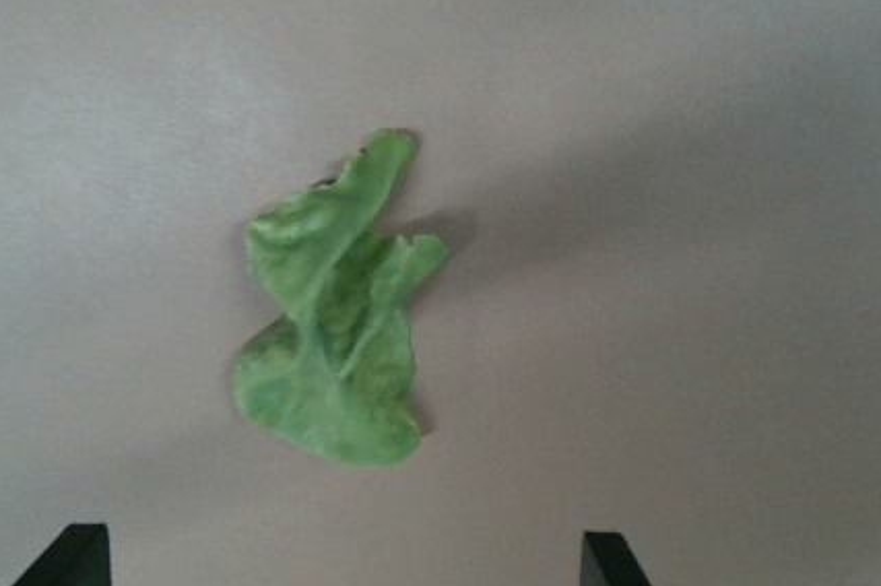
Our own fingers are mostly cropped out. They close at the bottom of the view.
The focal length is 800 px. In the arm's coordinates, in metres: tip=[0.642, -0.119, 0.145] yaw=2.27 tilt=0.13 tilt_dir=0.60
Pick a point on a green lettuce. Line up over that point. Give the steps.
Green lettuce: at (322, 374)
Where the gripper would land: (372, 361)
Error right in the picture ≈ -0.017 m
Error up in the picture ≈ 0.002 m
Picture right, in the arm's axes = (cos(yaw), sin(yaw)) = (cos(2.27), sin(2.27)) = (-0.644, 0.765)
Picture up, in the arm's axes = (-sin(yaw), cos(yaw)) = (-0.765, -0.644)
Move = error right · picture right + error up · picture up = -0.017 · (-0.644, 0.765) + 0.002 · (-0.765, -0.644) = (0.009, -0.014) m
Goal = tip + move = (0.642, -0.119) + (0.009, -0.014) = (0.651, -0.133) m
Length of the move = √(0.009² + (-0.014)²) = 0.017 m
Lined up before moving (within 0.02 m)? 0.017 < 0.02, so yes
